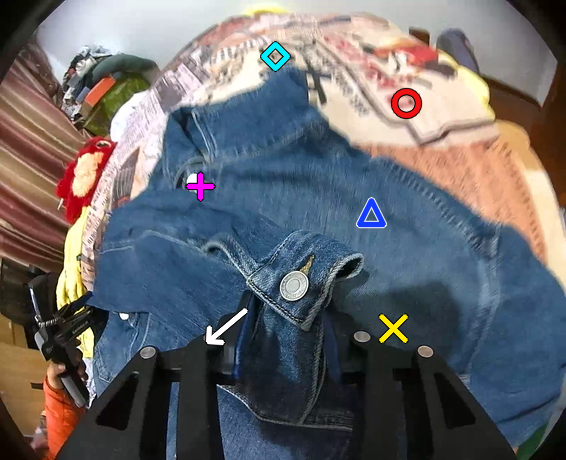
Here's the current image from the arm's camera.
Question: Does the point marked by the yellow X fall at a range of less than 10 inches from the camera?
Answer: Yes

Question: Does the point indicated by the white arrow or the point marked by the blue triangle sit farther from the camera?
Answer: It would be the point marked by the blue triangle.

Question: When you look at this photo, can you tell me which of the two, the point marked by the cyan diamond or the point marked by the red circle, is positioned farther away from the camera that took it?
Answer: The point marked by the cyan diamond is further.

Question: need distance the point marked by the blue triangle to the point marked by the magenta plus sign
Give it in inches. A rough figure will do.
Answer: 6 inches or so.

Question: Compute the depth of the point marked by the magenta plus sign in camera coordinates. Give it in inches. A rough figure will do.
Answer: Its depth is about 8 inches.

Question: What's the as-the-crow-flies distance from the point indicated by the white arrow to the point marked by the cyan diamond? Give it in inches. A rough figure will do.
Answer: The distance is about 13 inches.

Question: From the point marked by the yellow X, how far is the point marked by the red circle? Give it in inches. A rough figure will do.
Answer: ~9 inches

